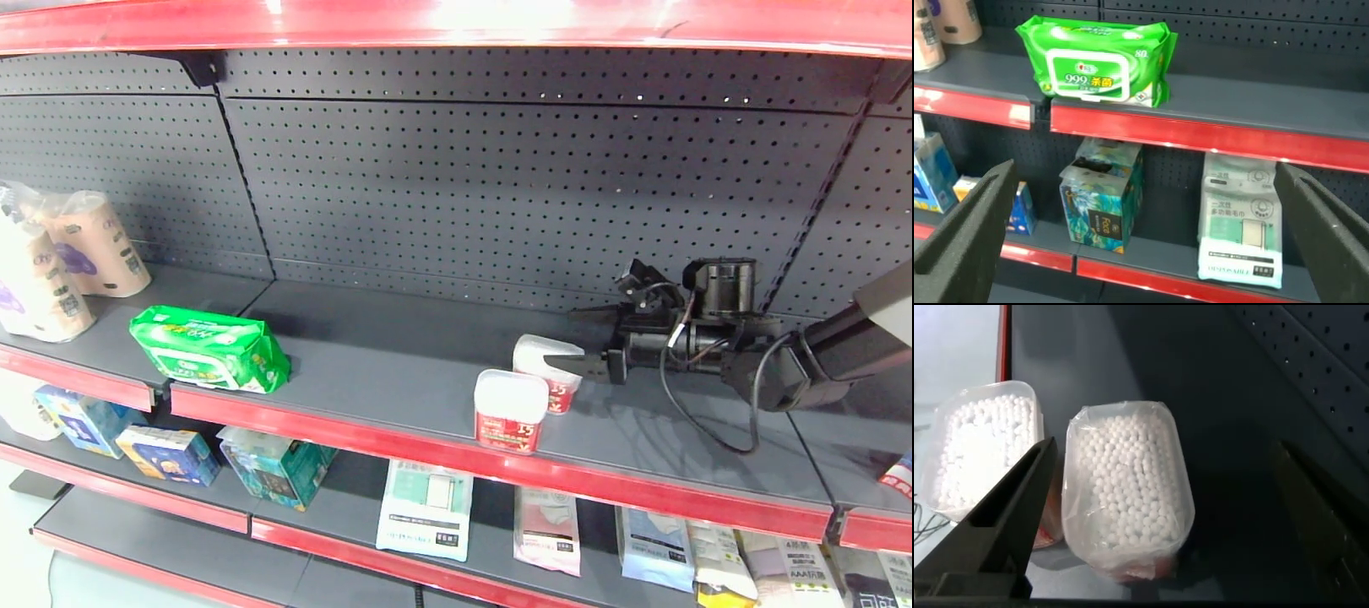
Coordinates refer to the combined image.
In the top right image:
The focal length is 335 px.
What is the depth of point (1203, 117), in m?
0.45
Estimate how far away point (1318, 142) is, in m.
0.43
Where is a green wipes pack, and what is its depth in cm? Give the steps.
Location: (1095, 61)
Opposite edges: (1029, 57), (1169, 65)
Span in the image = √((1169 − 1029)² + (65 − 57)²) = 140 px
Physical span ≈ 19.0 cm
Depth = focal length × physical span / span in the image = 335 × 19.0 / 140 = 45.5 cm
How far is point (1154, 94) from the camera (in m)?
0.46
